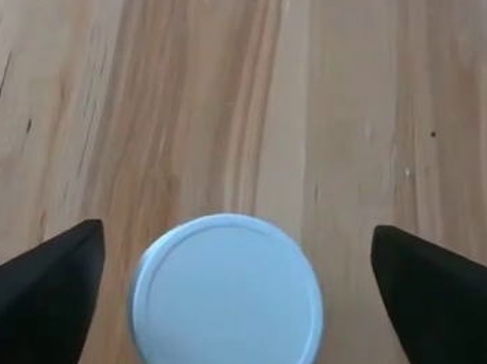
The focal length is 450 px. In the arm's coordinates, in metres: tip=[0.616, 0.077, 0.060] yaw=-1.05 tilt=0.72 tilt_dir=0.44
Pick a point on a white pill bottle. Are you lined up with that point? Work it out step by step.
White pill bottle: at (229, 312)
Spot straight below the gripper: (246, 247)
Gap right in the image ~ -0.007 m
Gap up in the image ~ -0.017 m
Image right, in the arm's axes = (cos(yaw), sin(yaw)) = (cos(-1.05), sin(-1.05)) = (0.498, -0.867)
Image up, in the arm's axes = (-sin(yaw), cos(yaw)) = (0.867, 0.498)
Move = gap right * image right + gap up * image up = -0.007 * (0.498, -0.867) + (-0.017) * (0.867, 0.498) = (-0.018, -0.002) m
New position = tip + move = (0.616, 0.077) + (-0.018, -0.002) = (0.598, 0.075) m
Distance to move = sqrt((-0.018)**2 + (-0.002)**2) = 0.018 m
Lined up (within 0.02 m)? 0.018 < 0.02, so yes
